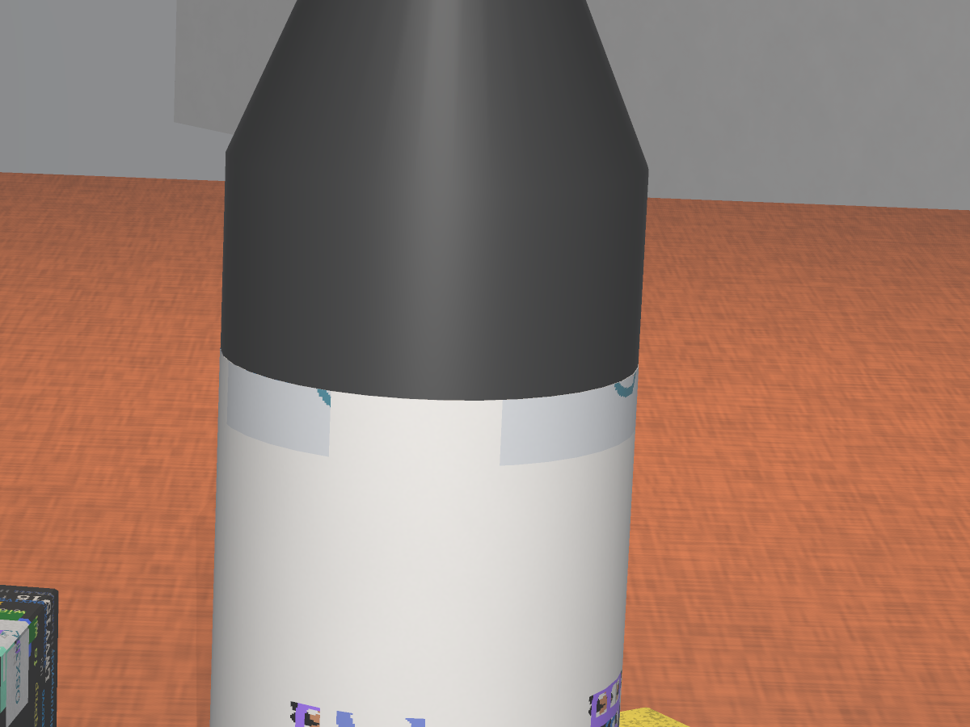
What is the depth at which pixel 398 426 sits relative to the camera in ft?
1.840

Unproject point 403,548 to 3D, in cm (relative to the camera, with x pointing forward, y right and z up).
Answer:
(56.5, -1.4, -3.2)

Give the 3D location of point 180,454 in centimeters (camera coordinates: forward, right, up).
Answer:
(113.8, -10.6, -3.2)

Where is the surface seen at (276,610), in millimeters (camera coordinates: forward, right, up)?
(577, -37, -43)

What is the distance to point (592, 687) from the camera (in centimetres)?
58.8

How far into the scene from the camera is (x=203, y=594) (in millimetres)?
971

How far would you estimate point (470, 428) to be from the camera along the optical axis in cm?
56.2

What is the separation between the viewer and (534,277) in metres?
0.560

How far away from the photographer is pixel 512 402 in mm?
563

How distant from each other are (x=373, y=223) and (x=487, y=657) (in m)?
0.079

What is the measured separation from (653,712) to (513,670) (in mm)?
197

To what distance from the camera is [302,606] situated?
57.3 centimetres

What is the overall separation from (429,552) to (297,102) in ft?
0.265

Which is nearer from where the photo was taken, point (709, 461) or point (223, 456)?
point (223, 456)

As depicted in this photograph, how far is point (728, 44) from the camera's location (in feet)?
16.846

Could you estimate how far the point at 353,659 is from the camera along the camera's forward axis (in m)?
0.571

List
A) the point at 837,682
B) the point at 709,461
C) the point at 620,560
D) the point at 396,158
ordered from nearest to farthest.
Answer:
the point at 396,158
the point at 620,560
the point at 837,682
the point at 709,461

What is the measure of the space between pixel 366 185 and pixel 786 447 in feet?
2.134

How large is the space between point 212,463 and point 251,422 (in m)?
0.555

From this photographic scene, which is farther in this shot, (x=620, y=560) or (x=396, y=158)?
(x=620, y=560)

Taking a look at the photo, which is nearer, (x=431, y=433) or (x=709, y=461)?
(x=431, y=433)

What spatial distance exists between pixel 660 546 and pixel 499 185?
503mm

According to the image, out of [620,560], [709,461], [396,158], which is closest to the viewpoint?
[396,158]
